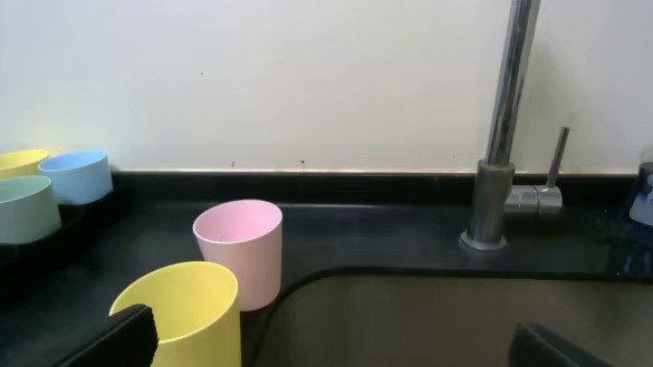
Operator: If x runs from the photo's left edge rightward, is the faucet at 501,133's x minus the yellow cup at 183,324's x positive?
Robot: yes
Operator: Sweeping upward from the bottom border of the picture, would the pink cup at 241,251 be reached after the faucet at 501,133?
Robot: no
Operator: Suppose the faucet at 501,133 was accidentally set down in the yellow cup at 183,324's spot. To return it, should it go left or right in this view?
Robot: right
